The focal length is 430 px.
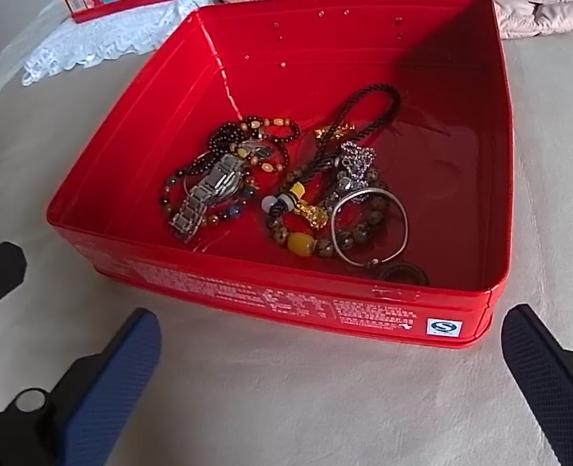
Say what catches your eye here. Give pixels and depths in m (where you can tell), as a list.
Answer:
- dark cord necklace [366, 111]
- large red tin [282, 291]: 0.185 m
- silver bangle [369, 217]
- silver metal watch [210, 191]: 0.270 m

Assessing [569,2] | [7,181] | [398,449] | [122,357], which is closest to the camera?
[122,357]

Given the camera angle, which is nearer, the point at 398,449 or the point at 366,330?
the point at 398,449

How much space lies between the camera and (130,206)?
0.296 m

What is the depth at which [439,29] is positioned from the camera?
280 mm

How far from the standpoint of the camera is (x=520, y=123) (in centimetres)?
25.4

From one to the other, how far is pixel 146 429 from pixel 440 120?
0.272 metres

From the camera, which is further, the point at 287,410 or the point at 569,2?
the point at 569,2

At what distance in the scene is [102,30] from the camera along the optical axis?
46.4cm

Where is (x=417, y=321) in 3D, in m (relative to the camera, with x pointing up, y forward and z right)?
(-0.039, 0.174, 0.055)

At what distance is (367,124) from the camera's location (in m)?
0.292

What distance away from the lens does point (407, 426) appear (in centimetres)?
18.0

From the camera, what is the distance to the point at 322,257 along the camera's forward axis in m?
0.239

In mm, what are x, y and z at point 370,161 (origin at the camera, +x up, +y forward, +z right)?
(44, 261, 53)

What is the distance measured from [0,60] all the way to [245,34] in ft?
2.134

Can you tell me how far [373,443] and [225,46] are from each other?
332 mm

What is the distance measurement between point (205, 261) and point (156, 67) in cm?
19.2

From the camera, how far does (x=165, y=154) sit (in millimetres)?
326
